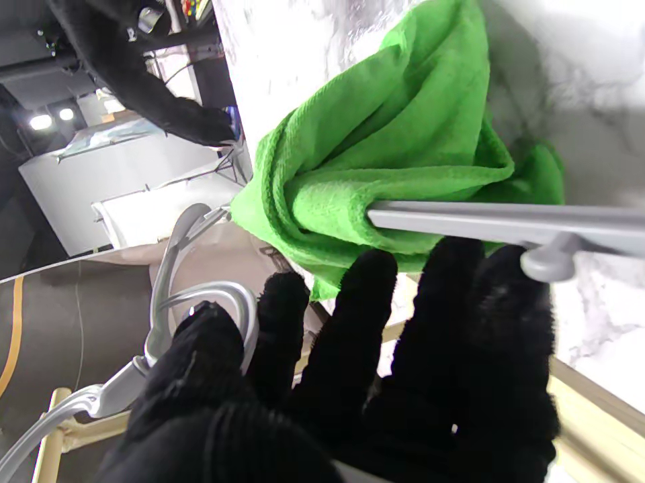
How far is the point at (x=33, y=403) from the point at (x=459, y=327)?
1: 124.1 centimeters 2: 77.9 centimeters
Answer:
2
Of the point at (x=482, y=335) and the point at (x=33, y=403), is the latter farther from the camera?
1: No 2: Yes
Answer:
2
So how far away from us is the point at (x=345, y=391) in this picture?
1: 6.4 centimeters 2: 11.6 centimeters 3: 3.5 centimeters 4: 21.2 centimeters
Answer:
2
Using depth, how far is the point at (x=109, y=263) from the point at (x=90, y=51)?
1: 265.9 centimeters 2: 171.9 centimeters 3: 71.9 centimeters 4: 111.2 centimeters
Answer:
3
What depth would a depth sensor at the camera report for the point at (x=109, y=263)?
1: 160.5 centimeters 2: 303.3 centimeters 3: 45.0 centimeters 4: 85.0 centimeters
Answer:
4
